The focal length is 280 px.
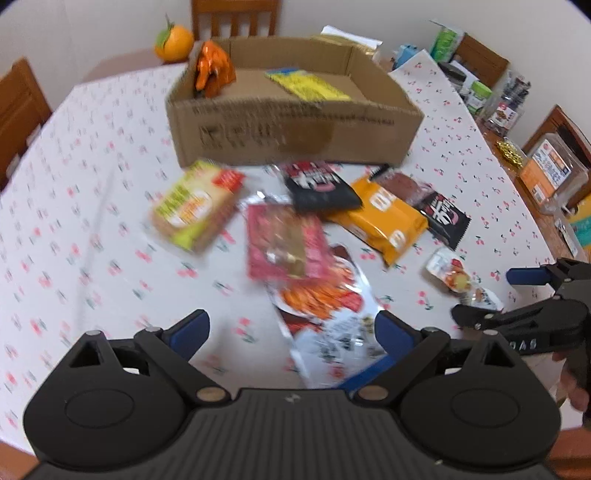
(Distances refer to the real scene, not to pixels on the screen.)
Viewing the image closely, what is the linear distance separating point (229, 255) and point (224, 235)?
2.0 cm

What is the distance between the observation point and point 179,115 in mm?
202

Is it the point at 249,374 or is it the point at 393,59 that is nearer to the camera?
the point at 249,374

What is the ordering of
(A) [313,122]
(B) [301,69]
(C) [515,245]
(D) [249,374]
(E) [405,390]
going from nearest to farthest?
(E) [405,390] < (D) [249,374] < (A) [313,122] < (C) [515,245] < (B) [301,69]

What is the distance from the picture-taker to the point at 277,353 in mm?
179

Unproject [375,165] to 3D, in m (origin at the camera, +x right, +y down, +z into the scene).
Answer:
(0.095, -0.096, 0.296)

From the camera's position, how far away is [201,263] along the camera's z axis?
0.208 meters

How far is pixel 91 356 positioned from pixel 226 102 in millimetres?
205

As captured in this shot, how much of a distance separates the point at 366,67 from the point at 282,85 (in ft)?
0.438

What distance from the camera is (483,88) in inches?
15.96

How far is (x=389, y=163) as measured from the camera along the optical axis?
291 mm

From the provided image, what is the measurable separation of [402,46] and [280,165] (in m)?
0.481

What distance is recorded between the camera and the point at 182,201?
0.209 meters

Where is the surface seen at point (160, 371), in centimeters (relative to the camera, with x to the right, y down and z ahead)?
(-3.9, 3.7, 6.9)

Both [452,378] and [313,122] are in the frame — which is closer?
[452,378]

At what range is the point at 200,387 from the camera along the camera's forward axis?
0.063 m

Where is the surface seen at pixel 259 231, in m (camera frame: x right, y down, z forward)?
(-0.024, -0.012, 0.196)

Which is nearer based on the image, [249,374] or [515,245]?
[249,374]

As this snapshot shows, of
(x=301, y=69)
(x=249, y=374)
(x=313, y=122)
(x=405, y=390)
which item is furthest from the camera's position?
(x=301, y=69)

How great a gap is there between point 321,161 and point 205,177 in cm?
12.1

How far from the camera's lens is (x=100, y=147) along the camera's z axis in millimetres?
266

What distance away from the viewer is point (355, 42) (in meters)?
0.411

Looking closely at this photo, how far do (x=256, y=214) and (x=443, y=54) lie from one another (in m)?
1.300
